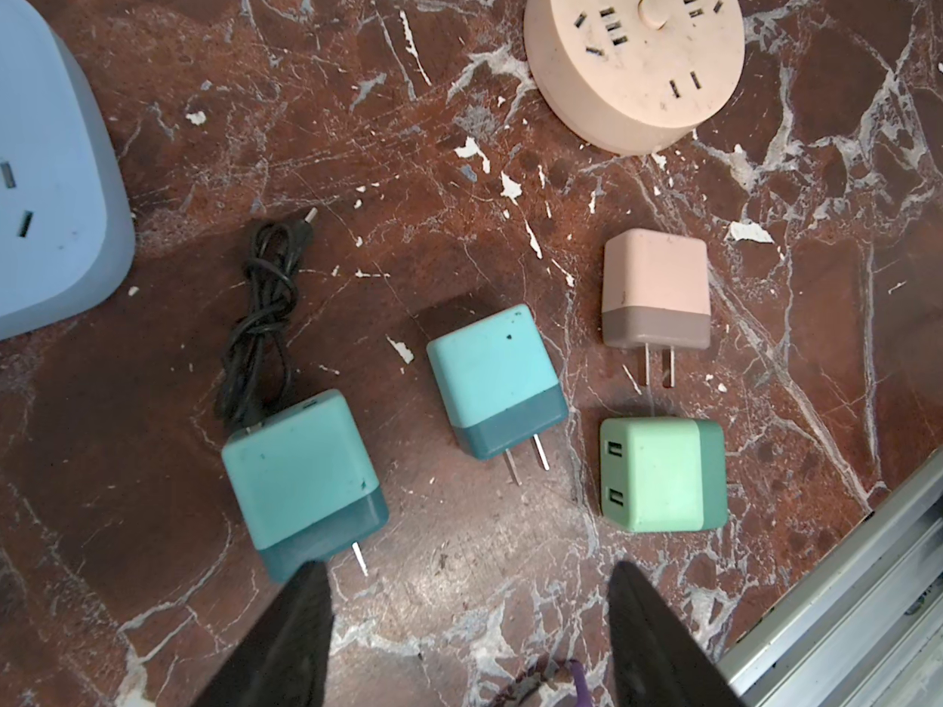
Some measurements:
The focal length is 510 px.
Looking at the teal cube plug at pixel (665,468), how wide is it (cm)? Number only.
5.0
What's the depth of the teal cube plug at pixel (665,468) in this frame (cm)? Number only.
20.2
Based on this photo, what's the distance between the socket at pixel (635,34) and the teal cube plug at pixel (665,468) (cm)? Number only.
17.2
